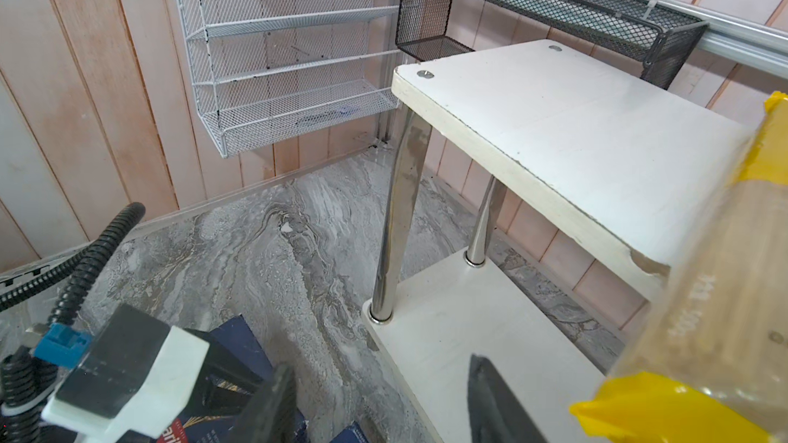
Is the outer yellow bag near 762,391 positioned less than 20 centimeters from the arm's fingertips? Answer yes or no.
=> Yes.
